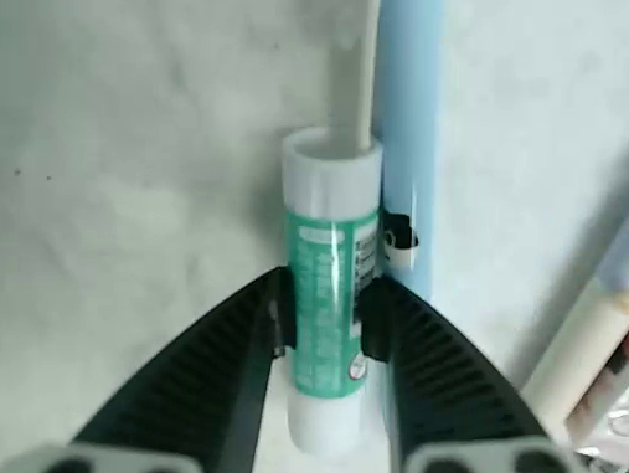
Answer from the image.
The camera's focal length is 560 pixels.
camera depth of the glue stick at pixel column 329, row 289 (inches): 5.0
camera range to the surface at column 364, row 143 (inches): 4.9
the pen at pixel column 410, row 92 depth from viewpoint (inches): 4.7
